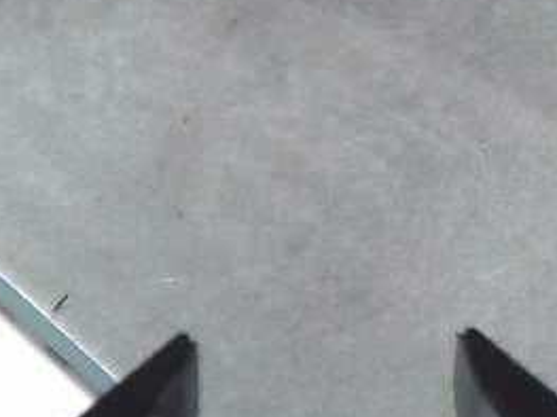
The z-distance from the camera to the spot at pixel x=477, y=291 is 34 cm.
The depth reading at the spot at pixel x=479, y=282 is 34 cm.
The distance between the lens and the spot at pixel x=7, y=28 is 47 cm.
